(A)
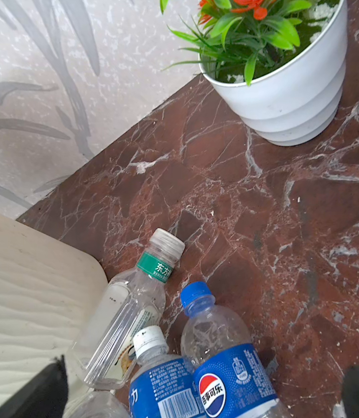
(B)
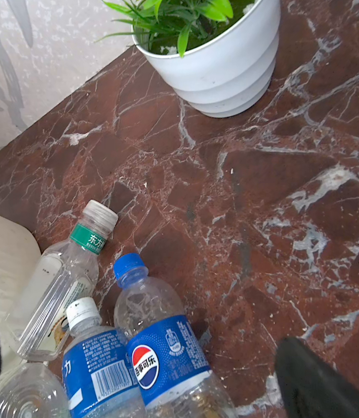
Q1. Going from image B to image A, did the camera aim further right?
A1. no

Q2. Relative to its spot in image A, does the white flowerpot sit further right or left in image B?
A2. left

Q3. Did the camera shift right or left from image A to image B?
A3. right

